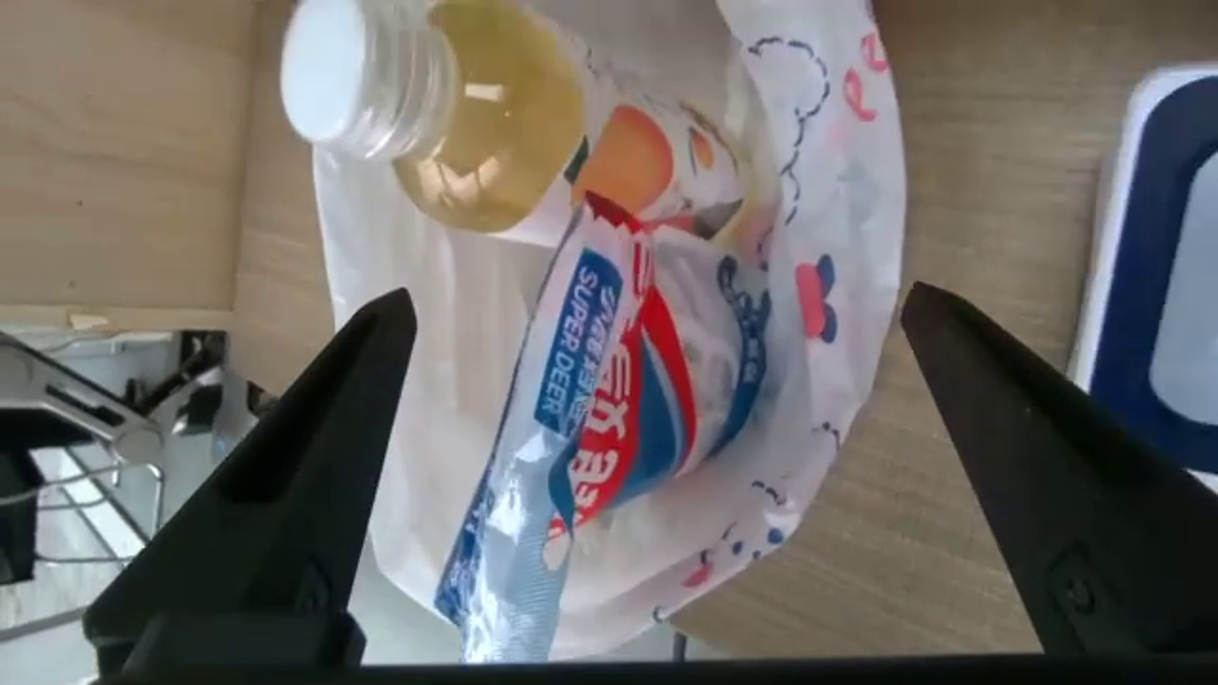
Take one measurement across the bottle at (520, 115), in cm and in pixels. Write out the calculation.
Physical size ~ 6.3 cm
Edges: (454, 228), (568, 35)
Size in pixels = sqrt((568 - 454)**2 + (228 - 35)**2) = 224 px
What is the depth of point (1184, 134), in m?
0.144
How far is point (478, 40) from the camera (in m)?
0.155
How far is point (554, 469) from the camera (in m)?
0.146
